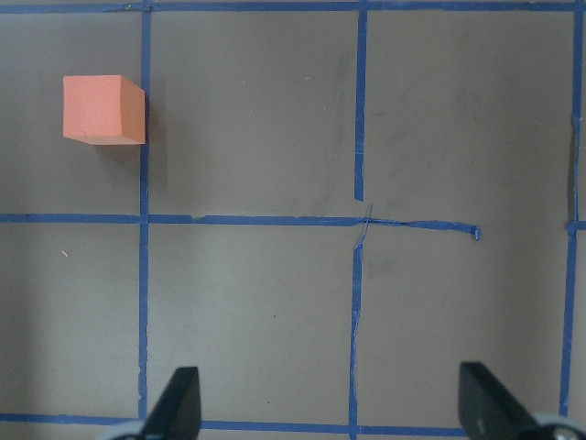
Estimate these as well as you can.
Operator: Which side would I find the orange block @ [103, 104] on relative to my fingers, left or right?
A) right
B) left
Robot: B
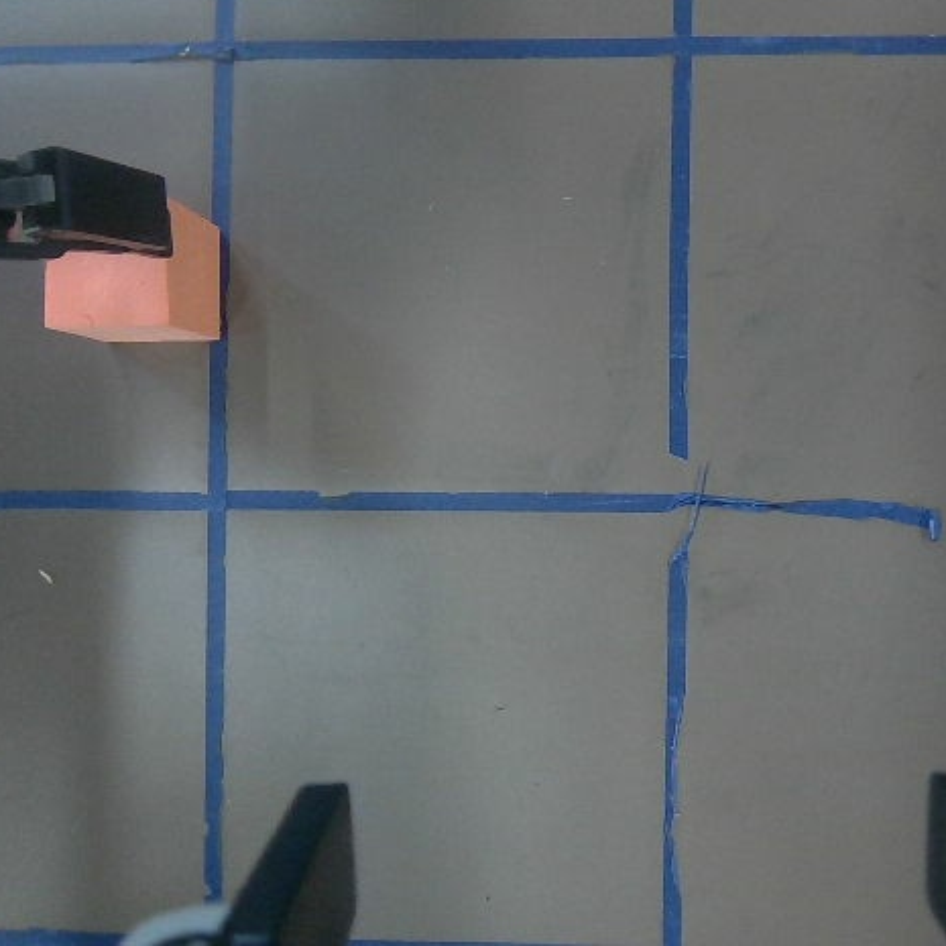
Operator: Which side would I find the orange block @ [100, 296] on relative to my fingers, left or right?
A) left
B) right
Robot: A
